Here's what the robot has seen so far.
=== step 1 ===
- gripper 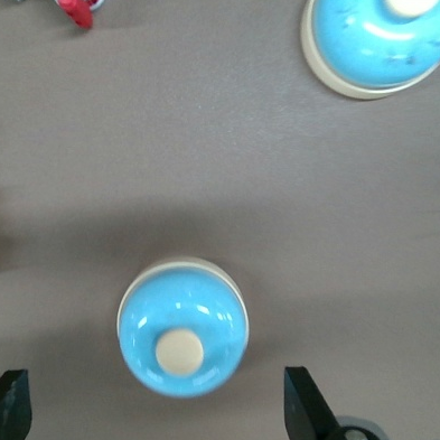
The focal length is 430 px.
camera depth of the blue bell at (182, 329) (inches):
7.2
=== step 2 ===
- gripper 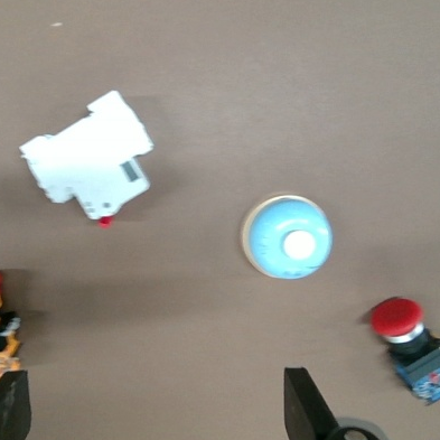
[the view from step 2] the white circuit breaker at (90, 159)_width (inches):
3.1
